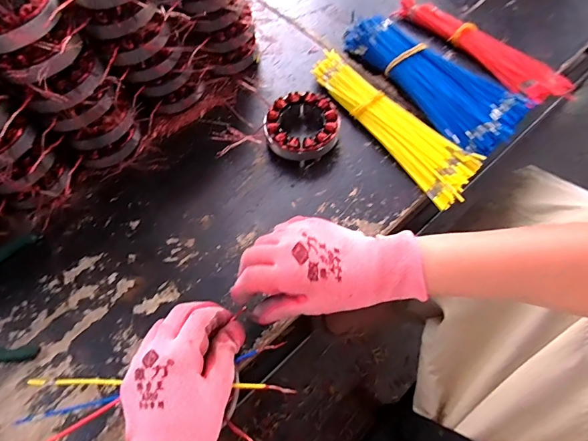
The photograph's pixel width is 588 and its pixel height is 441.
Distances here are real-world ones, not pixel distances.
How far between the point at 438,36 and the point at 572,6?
213 mm

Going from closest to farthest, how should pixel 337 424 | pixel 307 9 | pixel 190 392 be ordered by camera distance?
pixel 190 392 < pixel 307 9 < pixel 337 424

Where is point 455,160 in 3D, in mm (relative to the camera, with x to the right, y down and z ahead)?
(179, -68, 444)

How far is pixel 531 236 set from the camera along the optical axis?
1.002ft

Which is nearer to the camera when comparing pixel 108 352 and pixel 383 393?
pixel 108 352

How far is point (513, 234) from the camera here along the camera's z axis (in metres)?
0.310

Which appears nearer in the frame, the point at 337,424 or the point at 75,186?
the point at 75,186

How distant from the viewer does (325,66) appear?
49.4 cm

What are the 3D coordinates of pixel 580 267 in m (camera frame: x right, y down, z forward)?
(0.204, 0.033, 0.293)

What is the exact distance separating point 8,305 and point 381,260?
14.75 inches

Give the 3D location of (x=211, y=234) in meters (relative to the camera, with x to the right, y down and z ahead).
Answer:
(-0.092, 0.015, 0.421)

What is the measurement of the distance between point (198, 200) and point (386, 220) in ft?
0.695

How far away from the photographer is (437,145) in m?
0.450

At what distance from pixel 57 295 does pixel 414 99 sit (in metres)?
0.464

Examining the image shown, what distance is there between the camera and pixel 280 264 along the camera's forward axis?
30.5 cm

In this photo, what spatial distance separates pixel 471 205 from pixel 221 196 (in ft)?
1.182

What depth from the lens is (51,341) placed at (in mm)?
366

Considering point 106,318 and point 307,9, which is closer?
point 106,318

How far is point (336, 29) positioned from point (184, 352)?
1.582ft

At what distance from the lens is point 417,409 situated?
475mm

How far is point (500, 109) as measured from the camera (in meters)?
0.459

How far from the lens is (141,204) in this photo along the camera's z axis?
0.435 metres

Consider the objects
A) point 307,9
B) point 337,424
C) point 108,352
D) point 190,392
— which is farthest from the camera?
point 337,424
